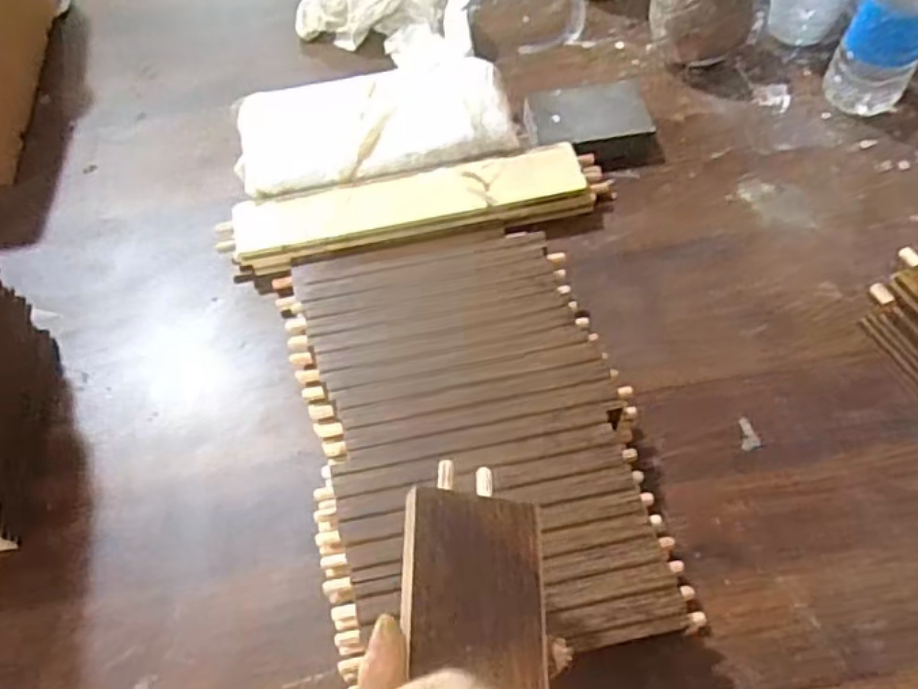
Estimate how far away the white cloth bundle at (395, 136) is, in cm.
66.8
